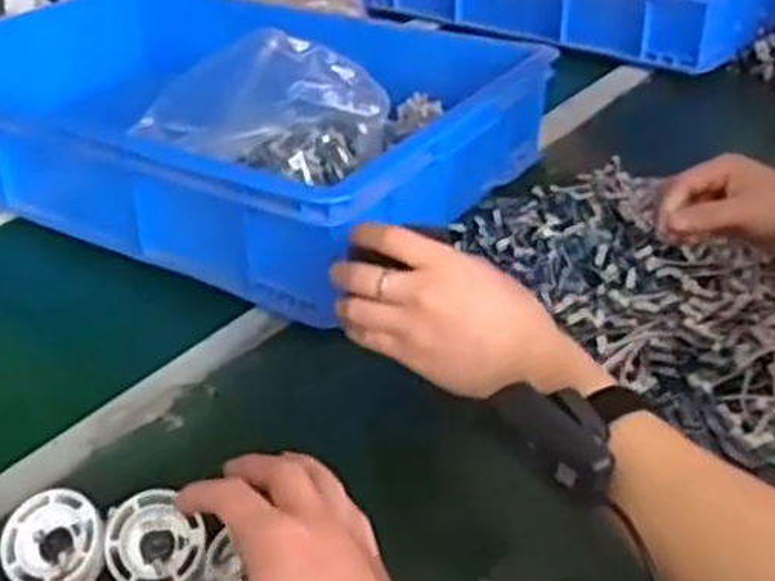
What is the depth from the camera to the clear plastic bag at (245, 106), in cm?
86.3
